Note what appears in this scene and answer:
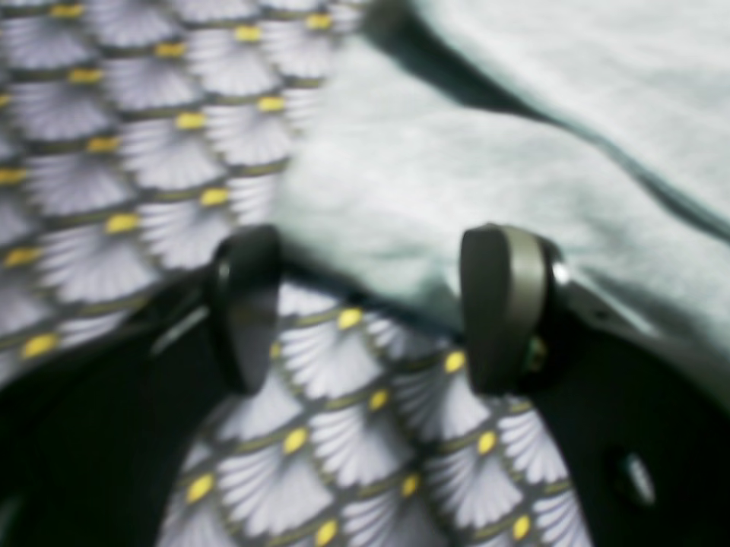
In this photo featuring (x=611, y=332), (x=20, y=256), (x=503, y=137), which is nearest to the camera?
(x=611, y=332)

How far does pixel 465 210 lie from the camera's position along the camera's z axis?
145 millimetres

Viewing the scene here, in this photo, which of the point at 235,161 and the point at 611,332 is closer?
the point at 611,332

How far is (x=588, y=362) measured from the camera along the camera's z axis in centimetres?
7.3

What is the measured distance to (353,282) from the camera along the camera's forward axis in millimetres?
134

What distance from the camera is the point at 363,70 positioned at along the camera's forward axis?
15.5cm

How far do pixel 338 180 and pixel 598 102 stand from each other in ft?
0.37

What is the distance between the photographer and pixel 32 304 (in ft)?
0.39

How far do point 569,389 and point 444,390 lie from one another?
5.7 cm

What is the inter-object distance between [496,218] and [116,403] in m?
0.12

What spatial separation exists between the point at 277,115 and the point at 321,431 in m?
0.11

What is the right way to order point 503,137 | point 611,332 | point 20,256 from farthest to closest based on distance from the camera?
point 503,137
point 20,256
point 611,332

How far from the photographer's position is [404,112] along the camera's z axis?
152 millimetres

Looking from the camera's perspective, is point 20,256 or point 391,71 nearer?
point 20,256

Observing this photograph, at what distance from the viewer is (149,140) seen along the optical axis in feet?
0.45

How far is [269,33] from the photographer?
0.15m

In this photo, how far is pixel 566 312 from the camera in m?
0.08

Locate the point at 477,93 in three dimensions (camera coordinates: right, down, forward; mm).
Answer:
(43, -69, 157)

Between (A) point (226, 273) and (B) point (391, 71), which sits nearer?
(A) point (226, 273)

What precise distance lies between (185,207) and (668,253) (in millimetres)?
168

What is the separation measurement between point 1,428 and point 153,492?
0.098 ft

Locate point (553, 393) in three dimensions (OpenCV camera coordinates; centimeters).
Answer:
(3.8, 2.5, 8.3)

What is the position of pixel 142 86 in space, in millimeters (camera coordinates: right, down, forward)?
(-75, -63, 142)
